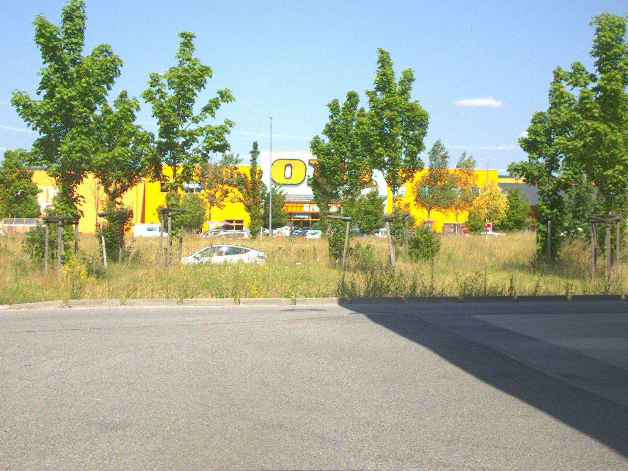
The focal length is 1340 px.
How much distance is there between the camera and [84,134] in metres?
30.2

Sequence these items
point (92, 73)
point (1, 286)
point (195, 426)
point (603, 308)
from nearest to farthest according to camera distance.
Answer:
point (195, 426) → point (603, 308) → point (1, 286) → point (92, 73)

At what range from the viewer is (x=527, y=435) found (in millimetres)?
9746

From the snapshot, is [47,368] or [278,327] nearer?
[47,368]

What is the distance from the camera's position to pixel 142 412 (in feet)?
35.4

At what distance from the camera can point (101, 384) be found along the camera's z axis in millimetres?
12807

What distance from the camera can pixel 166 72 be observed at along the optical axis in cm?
3412

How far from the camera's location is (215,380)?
13246mm

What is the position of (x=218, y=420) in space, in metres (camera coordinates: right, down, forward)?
(-0.74, 1.42, 10.39)

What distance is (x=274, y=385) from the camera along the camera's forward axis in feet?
42.1

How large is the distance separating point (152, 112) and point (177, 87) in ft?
12.3

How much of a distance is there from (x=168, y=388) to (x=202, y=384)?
487 mm

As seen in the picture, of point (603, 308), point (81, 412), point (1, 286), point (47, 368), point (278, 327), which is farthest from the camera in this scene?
point (1, 286)

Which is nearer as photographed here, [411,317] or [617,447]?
[617,447]

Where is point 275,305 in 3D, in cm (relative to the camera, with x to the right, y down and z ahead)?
(-74, 136, 2600)

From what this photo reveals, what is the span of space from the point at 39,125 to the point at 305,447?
22877 millimetres

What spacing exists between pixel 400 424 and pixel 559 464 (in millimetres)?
1794

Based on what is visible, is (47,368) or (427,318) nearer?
(47,368)

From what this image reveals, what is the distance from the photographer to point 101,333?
772 inches

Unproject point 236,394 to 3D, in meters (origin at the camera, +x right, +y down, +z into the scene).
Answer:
(-0.70, 1.43, 12.14)

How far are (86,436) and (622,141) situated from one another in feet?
77.2

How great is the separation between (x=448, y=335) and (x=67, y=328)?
6.05 meters

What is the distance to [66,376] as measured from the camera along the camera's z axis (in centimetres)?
1332
